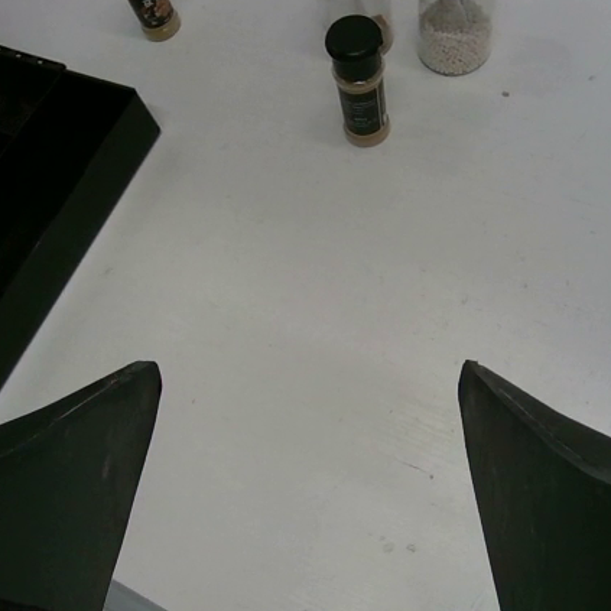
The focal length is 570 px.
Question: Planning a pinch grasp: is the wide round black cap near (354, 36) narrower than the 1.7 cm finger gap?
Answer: no

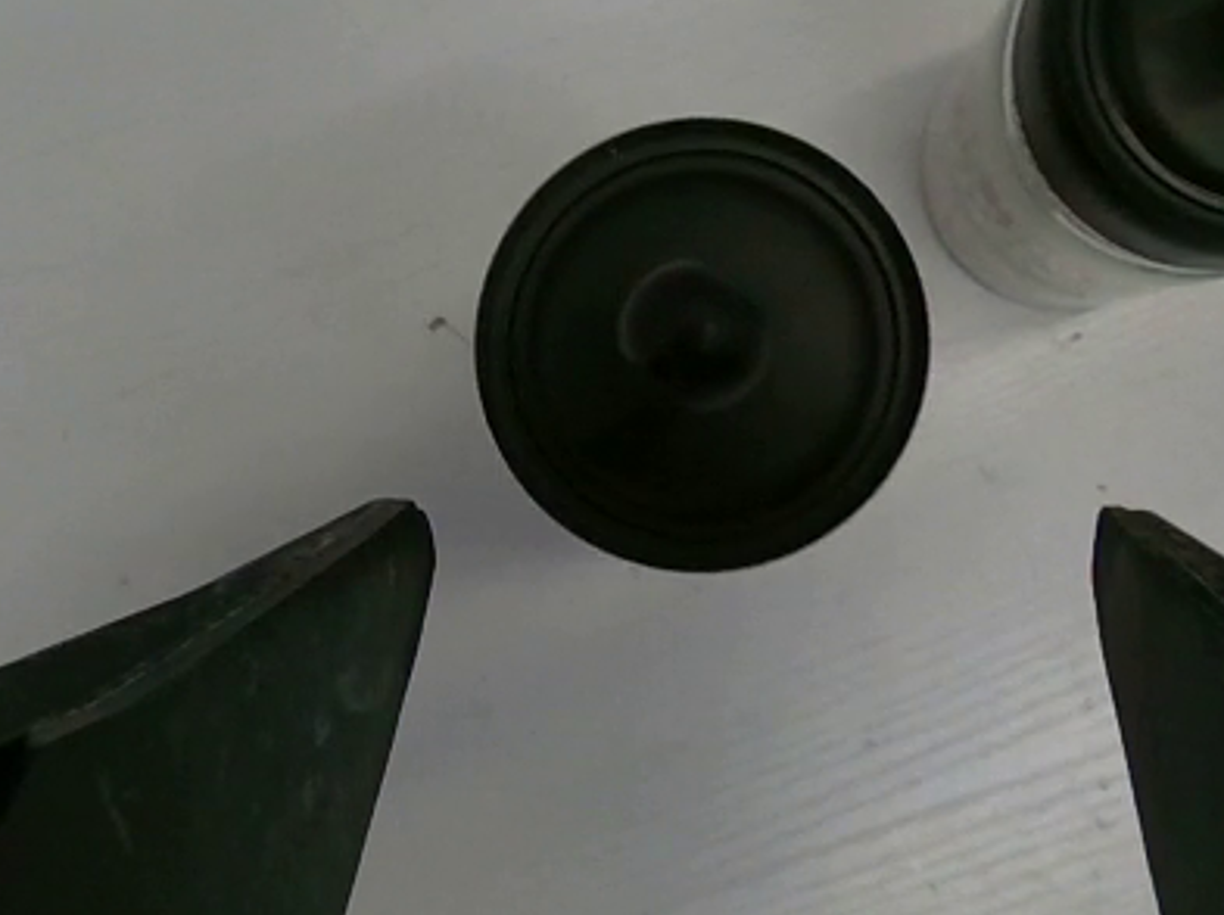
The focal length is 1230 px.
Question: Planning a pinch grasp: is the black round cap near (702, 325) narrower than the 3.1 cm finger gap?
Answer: no

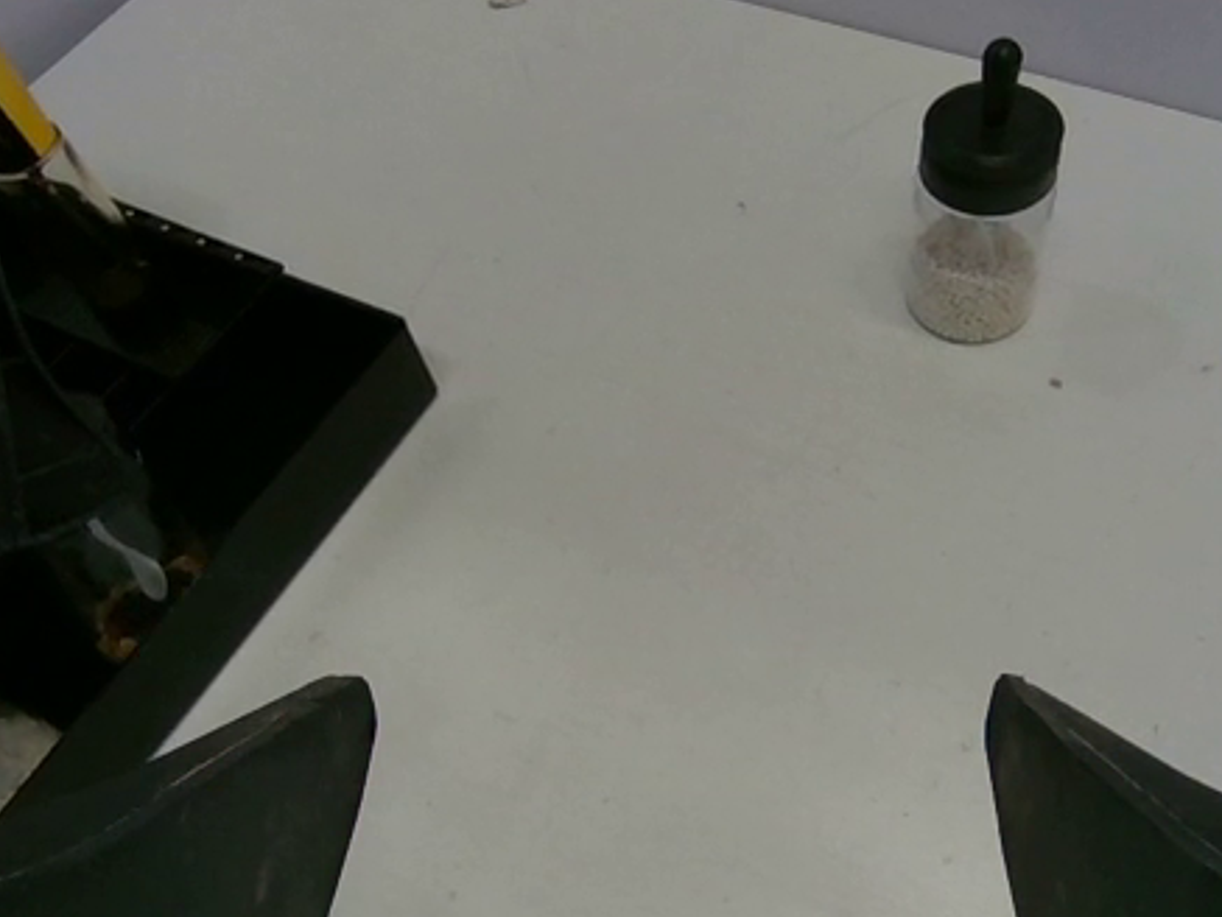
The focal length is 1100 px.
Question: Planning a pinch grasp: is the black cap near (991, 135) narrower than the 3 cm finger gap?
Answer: no

